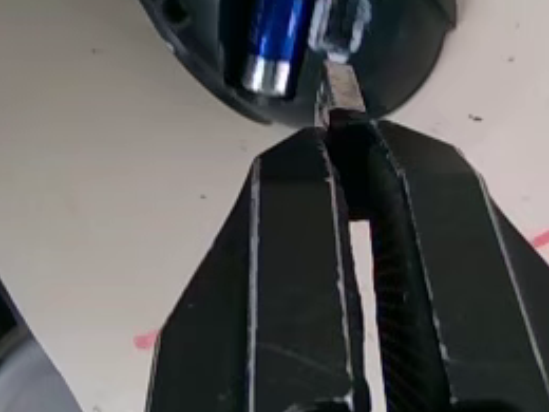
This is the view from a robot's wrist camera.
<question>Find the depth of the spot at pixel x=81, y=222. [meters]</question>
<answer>approx. 0.221m</answer>
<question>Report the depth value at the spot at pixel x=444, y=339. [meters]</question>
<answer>approx. 0.065m</answer>
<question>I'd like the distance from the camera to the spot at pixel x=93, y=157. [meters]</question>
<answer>approx. 0.213m</answer>
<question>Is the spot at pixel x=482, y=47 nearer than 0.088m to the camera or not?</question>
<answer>nope</answer>
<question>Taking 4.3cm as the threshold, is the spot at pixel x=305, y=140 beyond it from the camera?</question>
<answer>yep</answer>
